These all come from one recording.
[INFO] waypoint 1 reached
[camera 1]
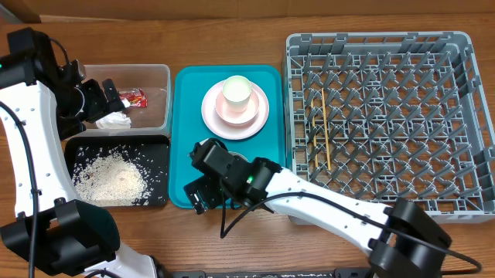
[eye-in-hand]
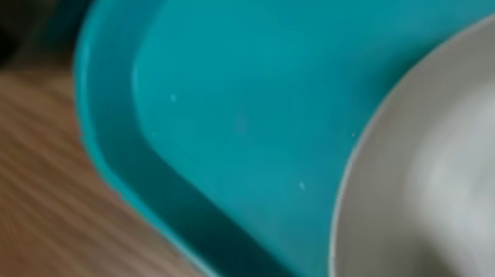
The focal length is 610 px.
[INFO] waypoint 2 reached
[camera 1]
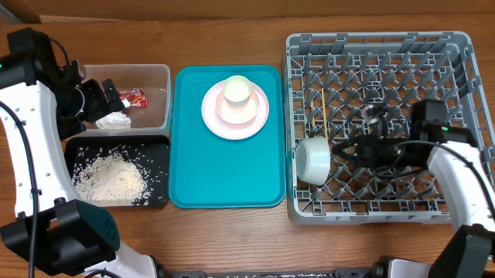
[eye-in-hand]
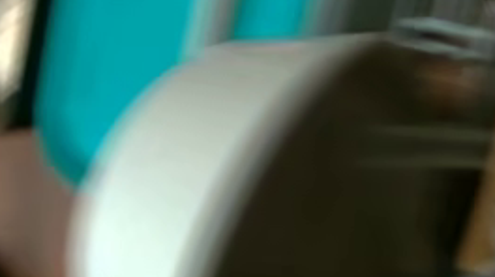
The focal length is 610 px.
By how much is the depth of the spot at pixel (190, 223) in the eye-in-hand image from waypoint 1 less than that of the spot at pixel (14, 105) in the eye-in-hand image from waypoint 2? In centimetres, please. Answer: 28.1
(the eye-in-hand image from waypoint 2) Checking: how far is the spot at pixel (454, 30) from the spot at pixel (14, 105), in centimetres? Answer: 36.9
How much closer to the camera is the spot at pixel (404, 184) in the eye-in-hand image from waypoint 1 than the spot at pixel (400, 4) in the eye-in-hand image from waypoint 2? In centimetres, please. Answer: 5.3
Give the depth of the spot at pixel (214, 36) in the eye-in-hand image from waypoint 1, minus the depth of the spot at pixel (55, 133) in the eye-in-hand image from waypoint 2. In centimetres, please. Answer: -27.6
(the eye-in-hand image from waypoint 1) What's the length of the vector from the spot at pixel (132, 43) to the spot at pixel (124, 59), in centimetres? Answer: 0.6
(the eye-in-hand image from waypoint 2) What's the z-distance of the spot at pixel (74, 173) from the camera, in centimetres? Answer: 44.4
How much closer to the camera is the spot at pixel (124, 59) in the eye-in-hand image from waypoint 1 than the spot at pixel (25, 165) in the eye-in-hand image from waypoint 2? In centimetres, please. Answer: 33.9
